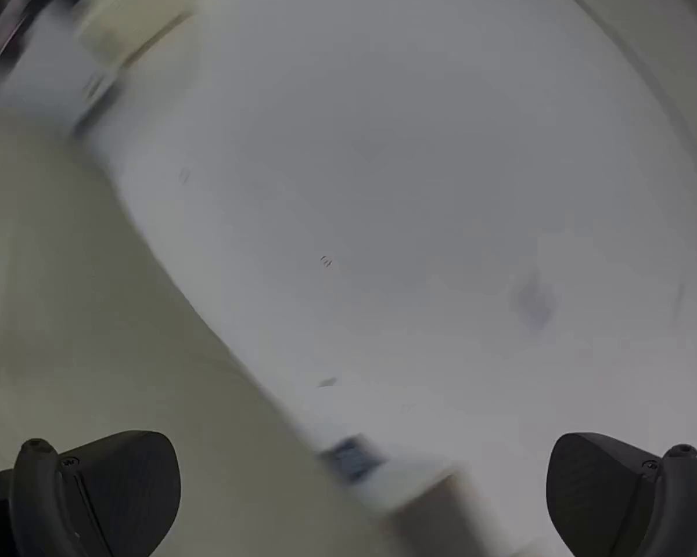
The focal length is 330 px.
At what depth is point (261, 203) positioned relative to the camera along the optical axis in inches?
44.68

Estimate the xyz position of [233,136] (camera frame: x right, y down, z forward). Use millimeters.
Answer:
(-439, -531, 1129)

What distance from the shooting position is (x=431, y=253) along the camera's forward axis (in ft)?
3.86

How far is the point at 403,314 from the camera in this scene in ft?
3.83

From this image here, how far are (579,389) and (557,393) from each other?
144 mm

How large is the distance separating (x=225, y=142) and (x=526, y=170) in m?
1.22

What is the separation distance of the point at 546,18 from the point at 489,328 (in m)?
1.78

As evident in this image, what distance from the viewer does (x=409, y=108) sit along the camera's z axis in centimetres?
118.6

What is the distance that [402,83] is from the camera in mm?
1189

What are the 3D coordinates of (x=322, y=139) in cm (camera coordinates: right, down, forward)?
(-10.1, -51.5, 115.5)

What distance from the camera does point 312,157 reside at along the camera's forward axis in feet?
3.78

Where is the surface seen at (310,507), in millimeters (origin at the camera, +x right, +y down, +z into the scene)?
(-128, 706, 861)

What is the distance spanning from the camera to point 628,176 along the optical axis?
48.99 inches

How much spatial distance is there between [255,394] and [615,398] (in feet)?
5.55

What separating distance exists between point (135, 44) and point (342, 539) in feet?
7.20

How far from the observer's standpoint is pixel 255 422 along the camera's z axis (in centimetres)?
98.1

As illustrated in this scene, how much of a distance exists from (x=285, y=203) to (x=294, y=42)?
0.73 meters

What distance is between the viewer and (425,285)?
1173 mm
